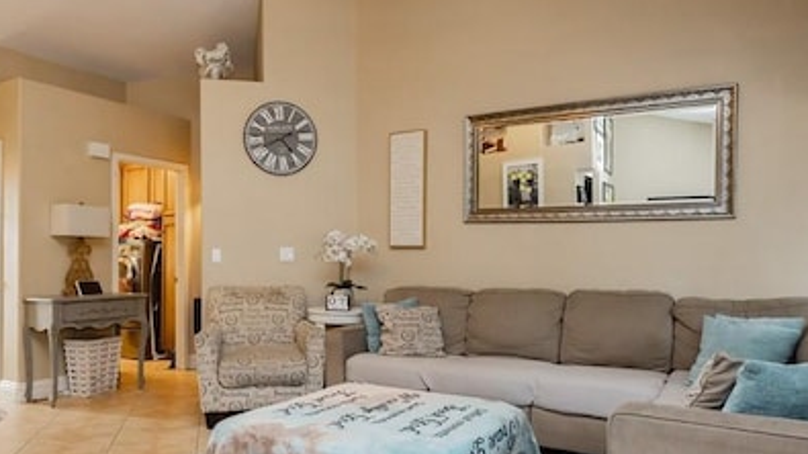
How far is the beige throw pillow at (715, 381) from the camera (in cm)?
203.7
